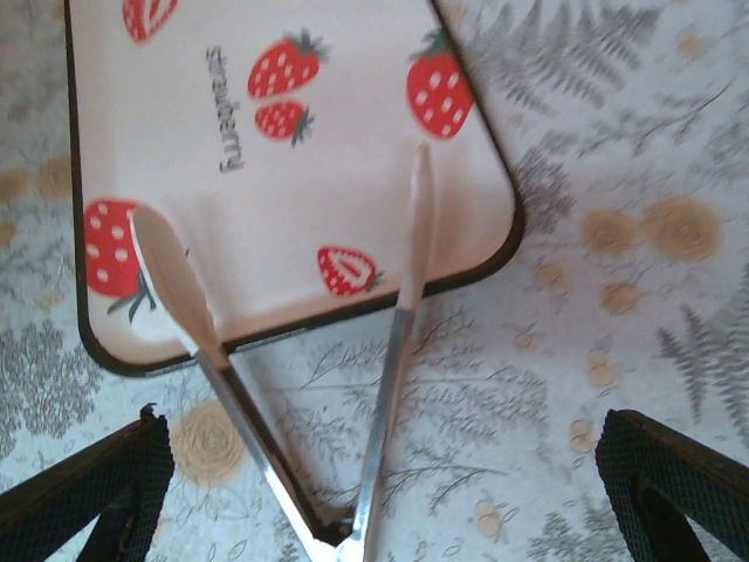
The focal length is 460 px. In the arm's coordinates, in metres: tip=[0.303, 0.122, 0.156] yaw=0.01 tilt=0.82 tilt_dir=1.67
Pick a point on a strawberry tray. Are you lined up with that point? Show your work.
Strawberry tray: at (352, 153)
Spot straight below the gripper: (413, 445)
Error right in the image ≈ -0.031 m
Error up in the image ≈ 0.177 m
Image right, in the arm's axes = (cos(yaw), sin(yaw)) = (cos(0.01), sin(0.01)) = (1.000, 0.010)
Image up, in the arm's axes = (-sin(yaw), cos(yaw)) = (-0.010, 1.000)
Move = error right × image right + error up × image up = -0.031 × (1.000, 0.010) + 0.177 × (-0.010, 1.000) = (-0.033, 0.177) m
Target = tip + move = (0.303, 0.122) + (-0.033, 0.177) = (0.270, 0.299) m
Distance to move = √((-0.033)² + 0.177²) = 0.180 m
Lined up (within 0.02 m)? 0.180 ≥ 0.02, so no
